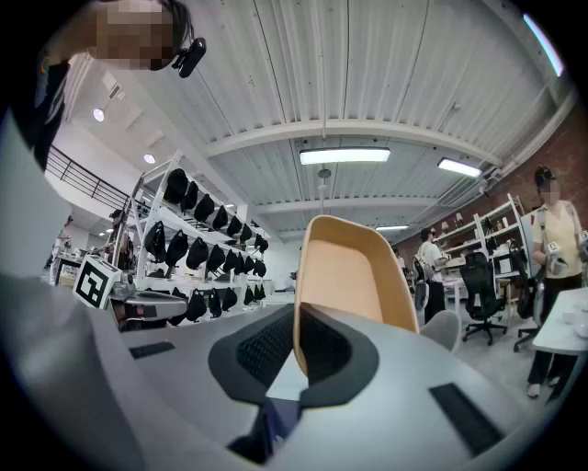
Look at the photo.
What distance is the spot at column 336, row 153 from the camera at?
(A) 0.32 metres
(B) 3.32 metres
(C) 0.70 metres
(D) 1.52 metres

D

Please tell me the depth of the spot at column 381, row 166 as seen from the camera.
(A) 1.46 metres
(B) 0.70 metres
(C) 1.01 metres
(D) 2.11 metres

D

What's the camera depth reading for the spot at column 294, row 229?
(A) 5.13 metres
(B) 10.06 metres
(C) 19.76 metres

A

